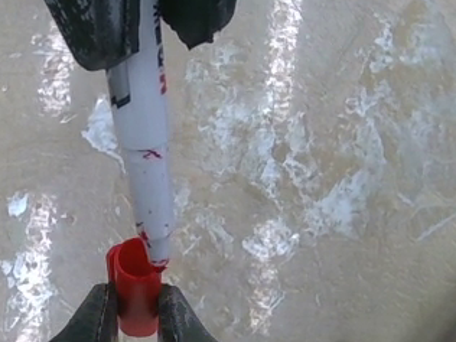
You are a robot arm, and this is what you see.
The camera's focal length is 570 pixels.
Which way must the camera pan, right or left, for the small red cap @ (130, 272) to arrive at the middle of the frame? left
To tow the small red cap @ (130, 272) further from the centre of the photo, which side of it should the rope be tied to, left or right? left
